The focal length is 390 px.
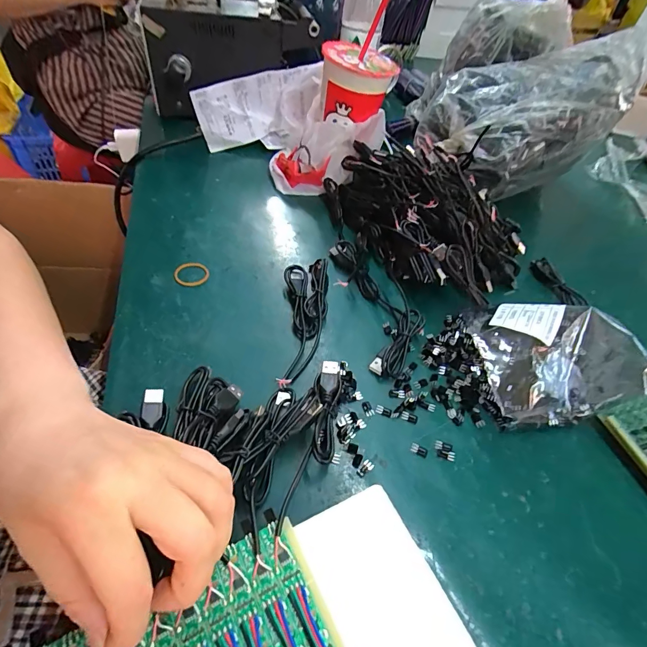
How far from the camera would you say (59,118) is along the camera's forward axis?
0.929m

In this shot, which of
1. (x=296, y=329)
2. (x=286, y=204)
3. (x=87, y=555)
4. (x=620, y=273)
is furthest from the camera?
(x=620, y=273)

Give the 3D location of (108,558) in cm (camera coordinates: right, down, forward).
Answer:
(-8.2, 9.0, 14.8)

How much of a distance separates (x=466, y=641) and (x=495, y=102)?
0.514 meters

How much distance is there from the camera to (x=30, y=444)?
0.564ft

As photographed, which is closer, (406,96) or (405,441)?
(405,441)

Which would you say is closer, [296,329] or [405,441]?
[405,441]

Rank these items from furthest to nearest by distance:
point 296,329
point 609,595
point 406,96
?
1. point 406,96
2. point 296,329
3. point 609,595

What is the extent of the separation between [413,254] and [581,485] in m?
0.236

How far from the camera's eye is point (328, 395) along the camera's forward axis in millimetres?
287

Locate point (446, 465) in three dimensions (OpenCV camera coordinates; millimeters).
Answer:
(89, 102, 279)

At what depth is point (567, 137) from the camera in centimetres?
44.9

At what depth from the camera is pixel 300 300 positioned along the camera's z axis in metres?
0.360

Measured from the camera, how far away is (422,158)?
0.421 meters

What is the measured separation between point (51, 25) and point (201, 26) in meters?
0.575

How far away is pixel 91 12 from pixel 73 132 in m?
0.252

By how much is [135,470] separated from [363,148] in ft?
1.407

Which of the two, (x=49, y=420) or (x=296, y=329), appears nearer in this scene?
(x=49, y=420)

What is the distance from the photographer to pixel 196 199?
46.1cm

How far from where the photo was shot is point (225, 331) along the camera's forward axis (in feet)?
1.136

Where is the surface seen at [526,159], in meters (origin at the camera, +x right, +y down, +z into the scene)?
(0.237, -0.191, 0.451)

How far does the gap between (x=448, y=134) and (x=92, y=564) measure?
1.727 ft

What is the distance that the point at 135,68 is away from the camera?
2.996 ft
